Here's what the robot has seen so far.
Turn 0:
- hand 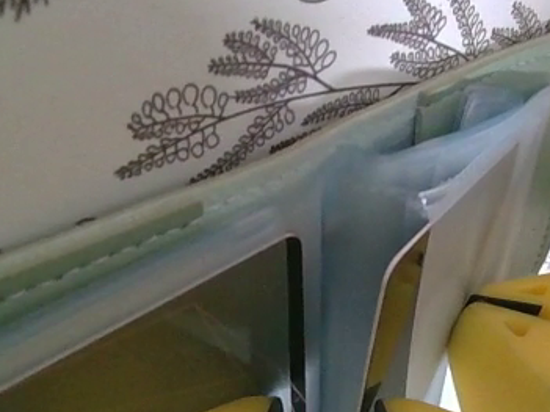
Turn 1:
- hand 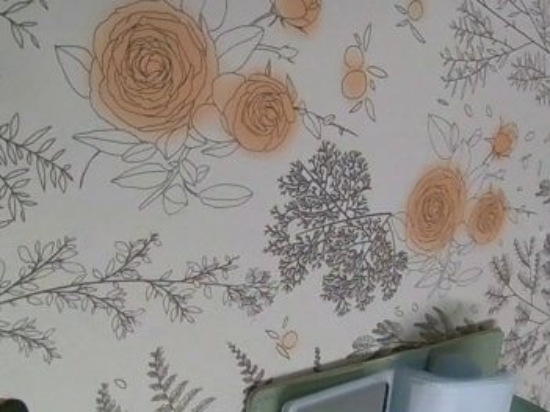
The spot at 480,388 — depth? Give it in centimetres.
26.3 cm
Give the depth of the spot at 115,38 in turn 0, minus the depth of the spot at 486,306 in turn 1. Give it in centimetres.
-25.2 cm
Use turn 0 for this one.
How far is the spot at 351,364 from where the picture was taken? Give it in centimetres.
9.9 cm
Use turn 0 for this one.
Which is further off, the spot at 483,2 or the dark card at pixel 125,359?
the spot at 483,2
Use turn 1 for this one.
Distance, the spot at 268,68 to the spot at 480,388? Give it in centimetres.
16.7 cm
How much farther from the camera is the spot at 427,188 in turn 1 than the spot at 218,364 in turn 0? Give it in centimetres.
18.0 cm
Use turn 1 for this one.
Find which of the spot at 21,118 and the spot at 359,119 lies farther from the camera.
the spot at 359,119
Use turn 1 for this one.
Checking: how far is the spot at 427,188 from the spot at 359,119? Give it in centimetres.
5.4 cm
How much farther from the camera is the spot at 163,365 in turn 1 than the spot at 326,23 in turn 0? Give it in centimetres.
12.9 cm
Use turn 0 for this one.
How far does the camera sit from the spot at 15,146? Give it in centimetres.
6.2 cm
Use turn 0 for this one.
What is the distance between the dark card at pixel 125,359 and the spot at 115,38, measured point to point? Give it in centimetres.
3.8 cm
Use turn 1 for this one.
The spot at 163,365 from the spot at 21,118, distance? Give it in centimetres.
9.4 cm
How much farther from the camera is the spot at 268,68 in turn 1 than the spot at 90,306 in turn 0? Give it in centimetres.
14.0 cm
